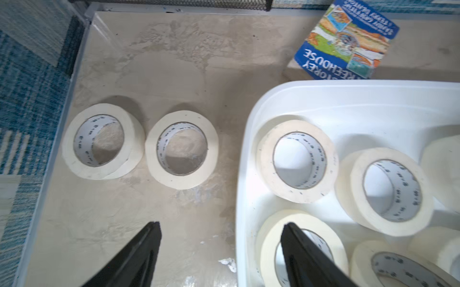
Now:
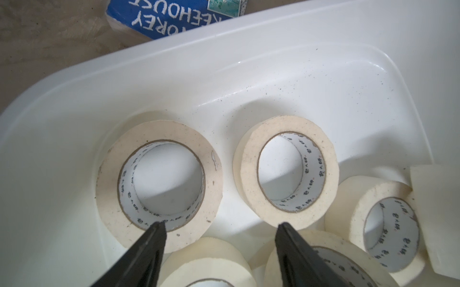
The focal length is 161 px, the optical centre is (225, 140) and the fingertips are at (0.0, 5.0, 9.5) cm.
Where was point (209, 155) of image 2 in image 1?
[332, 153]
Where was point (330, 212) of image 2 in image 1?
[417, 238]
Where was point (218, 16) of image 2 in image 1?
[353, 73]
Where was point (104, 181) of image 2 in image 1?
[268, 143]
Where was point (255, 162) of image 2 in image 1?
[363, 172]
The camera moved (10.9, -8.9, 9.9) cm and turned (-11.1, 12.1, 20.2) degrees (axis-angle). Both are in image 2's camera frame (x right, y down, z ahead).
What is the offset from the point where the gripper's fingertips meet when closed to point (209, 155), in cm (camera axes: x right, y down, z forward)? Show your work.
In image 1: (332, 153)
Lens distortion: small
Without the rotation = (332, 153) rotated by (11.1, -12.1, -20.2) degrees = (284, 93)
Disparity in x = 284 - 209 = 75 px
Pixels from centre = 284 - 225 = 59 px
Depth = (focal length * move right - pixels from centre * move ahead) / disparity = (161 * 10.9 - 59 * 9.9) / 75 = (1754.9 - 584.1) / 75 = 1170.8 / 75 = 15.6 cm
Right of the camera = (x - centre x) * depth / focal length = (209 - 225) * 15.6 / 161 = -1.6 cm
Down from the camera = (y - centre y) * depth / focal length = (155 - 140) * 15.6 / 161 = 1.5 cm
From the fingertips = (right, down, depth) - fingertips = (-1.6, 1.5, 15.6) - (0.0, 5.0, 9.5) = (-1.6, -3.5, 6.1) cm
Would the fingertips close on that exact spot? no
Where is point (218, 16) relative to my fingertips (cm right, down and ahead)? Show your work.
In image 1: (353, 73)
Lens distortion: small
Without the rotation = (353, 73) rotated by (11.1, -12.1, -20.2) degrees = (283, 8)
Disparity in x = 283 - 218 = 65 px
Pixels from centre = 283 - 225 = 58 px
Depth = (focal length * move right - pixels from centre * move ahead) / disparity = (161 * 10.9 - 58 * 9.9) / 65 = (1754.9 - 574.2) / 65 = 1180.7 / 65 = 18.2 cm
Right of the camera ~ -0.7 cm
Down from the camera ~ -13.1 cm
From the fingertips = (right, down, depth) - fingertips = (-0.7, -13.1, 18.2) - (0.0, 5.0, 9.5) = (-0.7, -18.1, 8.7) cm
Would the fingertips close on that exact spot? no
